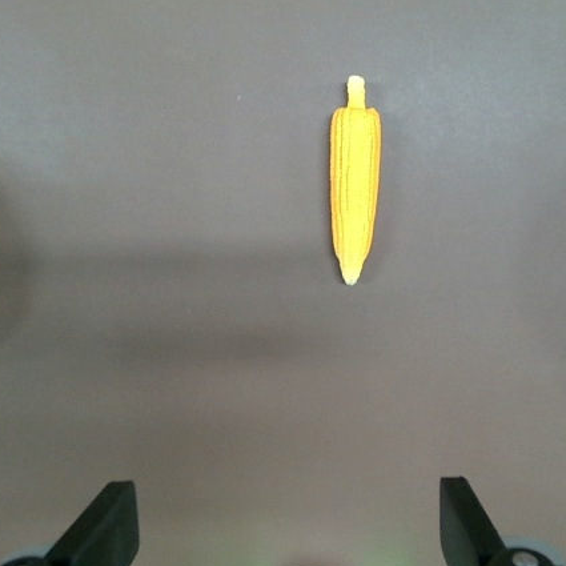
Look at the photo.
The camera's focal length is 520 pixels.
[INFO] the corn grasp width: 5.0 centimeters.
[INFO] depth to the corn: 50.1 centimeters.
